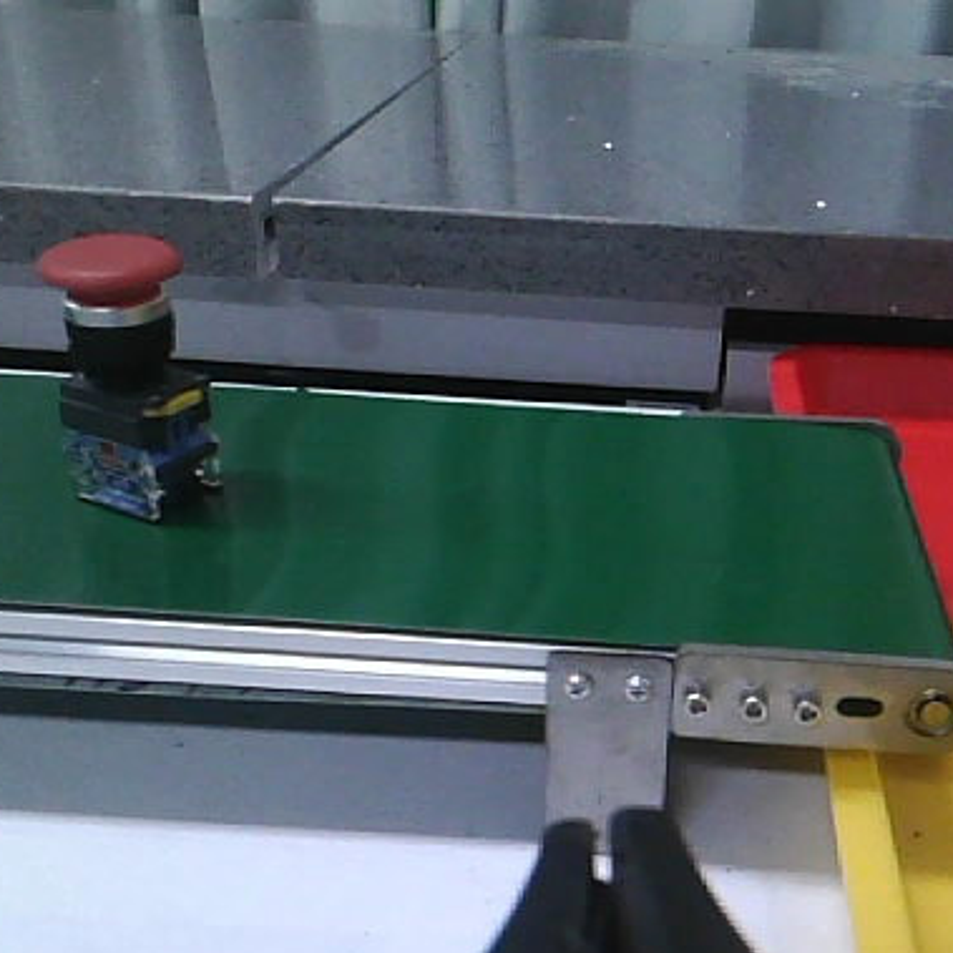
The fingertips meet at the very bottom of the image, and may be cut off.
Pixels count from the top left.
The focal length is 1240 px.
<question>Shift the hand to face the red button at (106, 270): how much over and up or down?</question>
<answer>Left 5.4in, up 1.2in.</answer>
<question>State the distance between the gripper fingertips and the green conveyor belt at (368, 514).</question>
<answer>About 10.8in.</answer>
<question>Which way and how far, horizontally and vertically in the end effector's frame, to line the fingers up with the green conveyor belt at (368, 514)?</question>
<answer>Left 2.9in, down 1.7in.</answer>
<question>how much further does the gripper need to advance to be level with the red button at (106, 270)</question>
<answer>About 9.6in.</answer>
